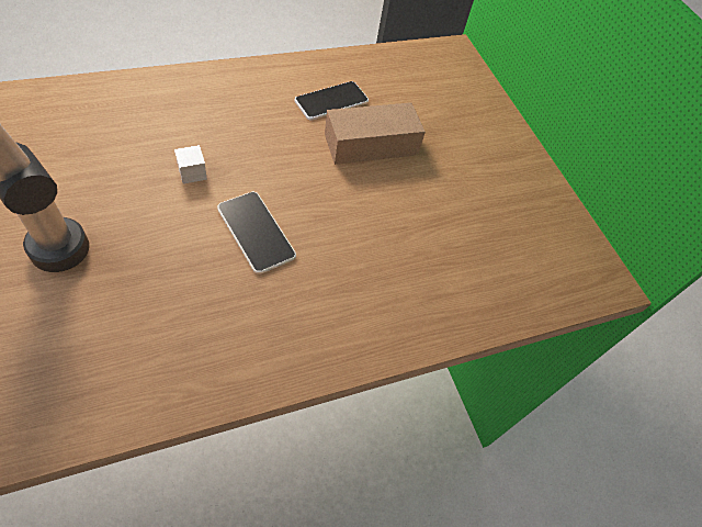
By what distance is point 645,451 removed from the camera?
5.769ft

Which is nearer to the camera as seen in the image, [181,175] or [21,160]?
[21,160]

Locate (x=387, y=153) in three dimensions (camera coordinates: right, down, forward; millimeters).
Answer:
(71, -212, 1041)

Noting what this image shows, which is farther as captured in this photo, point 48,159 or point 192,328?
point 48,159

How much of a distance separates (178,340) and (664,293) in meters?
0.79

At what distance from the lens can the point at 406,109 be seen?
104.6 centimetres

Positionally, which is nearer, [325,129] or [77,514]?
[325,129]

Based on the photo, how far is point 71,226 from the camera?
843 millimetres

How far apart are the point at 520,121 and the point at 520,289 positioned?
430 millimetres

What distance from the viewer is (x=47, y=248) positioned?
31.83 inches

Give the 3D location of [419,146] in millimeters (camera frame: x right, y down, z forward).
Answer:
(133, -226, 1049)

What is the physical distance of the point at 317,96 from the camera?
111.7 cm

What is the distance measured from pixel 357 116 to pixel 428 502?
115.4 centimetres

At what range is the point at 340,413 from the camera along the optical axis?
5.594 ft

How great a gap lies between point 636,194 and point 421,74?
0.53 meters

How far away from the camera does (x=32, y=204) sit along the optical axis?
2.348ft

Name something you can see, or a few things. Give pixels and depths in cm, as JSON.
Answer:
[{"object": "box", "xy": [373, 133], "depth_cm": 99.8}, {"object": "cube", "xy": [191, 164], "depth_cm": 93.1}, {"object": "phone", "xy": [256, 232], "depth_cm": 91.2}]

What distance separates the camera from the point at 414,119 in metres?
1.03
